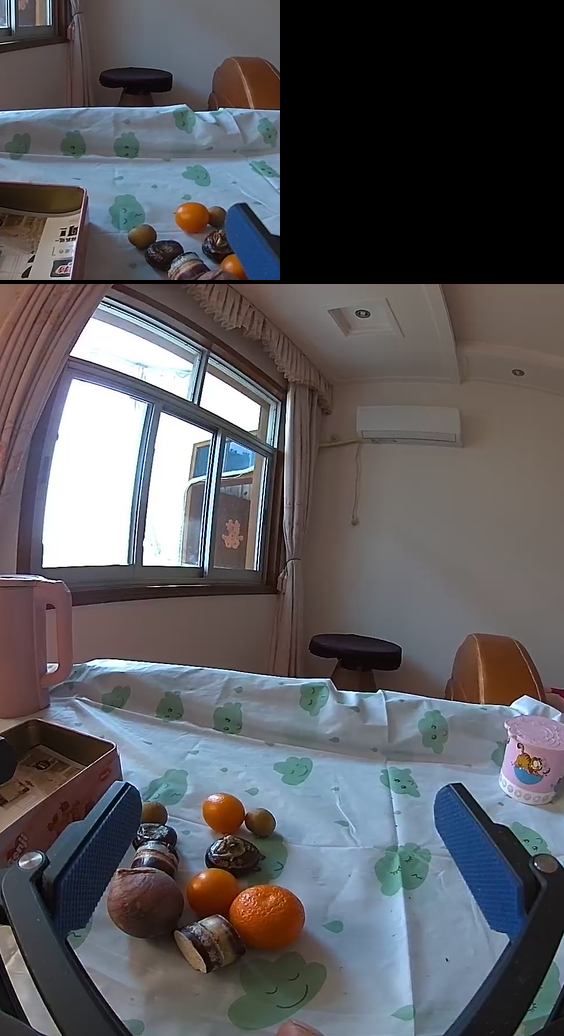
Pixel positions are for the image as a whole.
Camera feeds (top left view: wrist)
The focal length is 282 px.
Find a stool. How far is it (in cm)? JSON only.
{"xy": [136, 82], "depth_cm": 212.2}
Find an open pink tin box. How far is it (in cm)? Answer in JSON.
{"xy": [19, 271], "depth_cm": 23.9}
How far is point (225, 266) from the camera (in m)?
0.217
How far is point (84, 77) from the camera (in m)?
2.458
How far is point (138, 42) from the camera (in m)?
2.545
